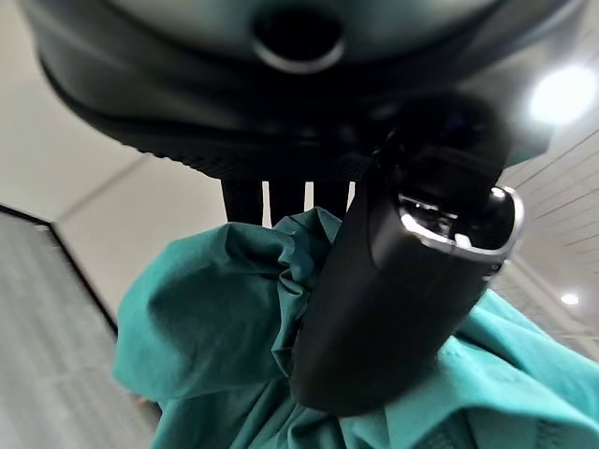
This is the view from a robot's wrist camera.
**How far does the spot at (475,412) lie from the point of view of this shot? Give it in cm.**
Approx. 6.9 cm

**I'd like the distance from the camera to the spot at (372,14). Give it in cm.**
Approx. 3.9 cm

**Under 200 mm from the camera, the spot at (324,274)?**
Yes

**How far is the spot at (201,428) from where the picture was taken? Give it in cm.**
Approx. 10.0 cm

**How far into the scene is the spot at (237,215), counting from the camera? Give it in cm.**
Approx. 10.7 cm

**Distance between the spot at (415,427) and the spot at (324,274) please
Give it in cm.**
Approx. 4.4 cm

